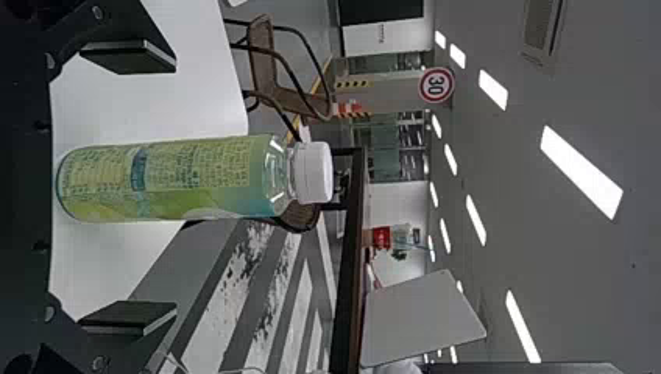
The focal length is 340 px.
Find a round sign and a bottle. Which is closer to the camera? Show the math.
Round sign: pixel (437, 81), depth ≈ 447.9 cm
Bottle: pixel (234, 176), depth ≈ 19.9 cm
Compare the depths: 19.9 < 447.9
Closer to the camera: bottle
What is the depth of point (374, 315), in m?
0.860
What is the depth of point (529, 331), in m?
4.039
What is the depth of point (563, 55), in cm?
302.1
